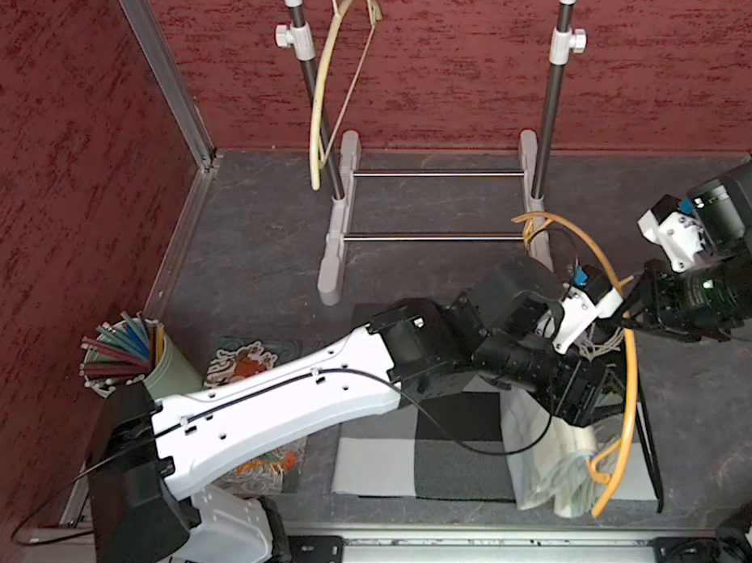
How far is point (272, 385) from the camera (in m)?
0.453
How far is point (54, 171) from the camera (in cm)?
81.4
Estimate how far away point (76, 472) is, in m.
0.874
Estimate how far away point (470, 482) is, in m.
0.816
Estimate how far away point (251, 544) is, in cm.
60.1
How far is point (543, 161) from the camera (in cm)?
101.2
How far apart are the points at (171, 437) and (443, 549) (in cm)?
49.5
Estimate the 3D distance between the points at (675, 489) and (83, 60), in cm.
106.5
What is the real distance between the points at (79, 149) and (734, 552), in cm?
101.2
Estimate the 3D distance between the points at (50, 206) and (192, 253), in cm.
30.1
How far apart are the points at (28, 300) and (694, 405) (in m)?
0.951
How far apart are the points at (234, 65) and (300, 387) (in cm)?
82.3
